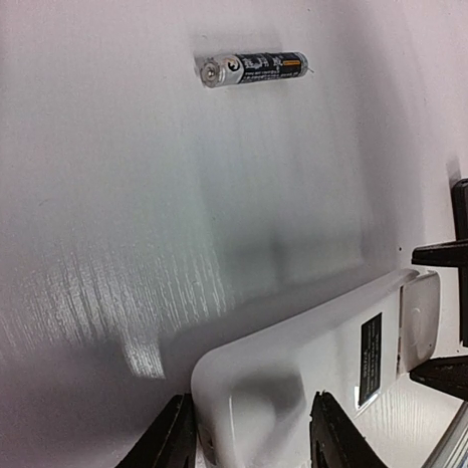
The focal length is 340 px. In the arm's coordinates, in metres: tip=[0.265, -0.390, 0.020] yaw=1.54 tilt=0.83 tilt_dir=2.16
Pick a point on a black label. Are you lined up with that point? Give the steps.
Black label: at (372, 328)
Where the gripper would land, going straight down: (251, 411)
Offset right in the picture ≈ 0.056 m
Offset up in the picture ≈ 0.017 m
Picture right, in the arm's axes = (cos(yaw), sin(yaw)) = (cos(1.54), sin(1.54)) = (0.031, 1.000)
Picture up, in the arm's axes = (-sin(yaw), cos(yaw)) = (-1.000, 0.031)
Move = offset right × picture right + offset up × picture up = 0.056 × (0.031, 1.000) + 0.017 × (-1.000, 0.031) = (-0.015, 0.057) m
New position = tip + move = (0.265, -0.390) + (-0.015, 0.057) = (0.250, -0.333) m
Length of the move = √((-0.015)² + 0.057²) = 0.059 m
Lined up (within 0.02 m)? 0.059 ≥ 0.02, so no
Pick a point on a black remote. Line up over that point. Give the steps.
Black remote: at (463, 191)
Where the gripper would land, going straight down: (251, 411)
Offset right in the picture ≈ 0.213 m
Offset up in the picture ≈ 0.088 m
Picture right, in the arm's axes = (cos(yaw), sin(yaw)) = (cos(1.54), sin(1.54)) = (0.031, 1.000)
Picture up, in the arm's axes = (-sin(yaw), cos(yaw)) = (-1.000, 0.031)
Move = offset right × picture right + offset up × picture up = 0.213 × (0.031, 1.000) + 0.088 × (-1.000, 0.031) = (-0.081, 0.216) m
New position = tip + move = (0.265, -0.390) + (-0.081, 0.216) = (0.184, -0.174) m
Length of the move = √((-0.081)² + 0.216²) = 0.231 m
Lined up to begin with (within 0.02 m)? 0.231 ≥ 0.02, so no
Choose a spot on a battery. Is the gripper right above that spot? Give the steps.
Battery: at (233, 69)
Where the gripper would land, going straight down: (251, 411)
Offset right in the picture ≈ -0.003 m
Offset up in the picture ≈ 0.103 m
Picture right, in the arm's axes = (cos(yaw), sin(yaw)) = (cos(1.54), sin(1.54)) = (0.031, 1.000)
Picture up, in the arm's axes = (-sin(yaw), cos(yaw)) = (-1.000, 0.031)
Move = offset right × picture right + offset up × picture up = -0.003 × (0.031, 1.000) + 0.103 × (-1.000, 0.031) = (-0.103, 0.000) m
New position = tip + move = (0.265, -0.390) + (-0.103, 0.000) = (0.162, -0.390) m
Length of the move = √((-0.103)² + 0.000²) = 0.103 m
Lined up (within 0.02 m)? 0.103 ≥ 0.02, so no
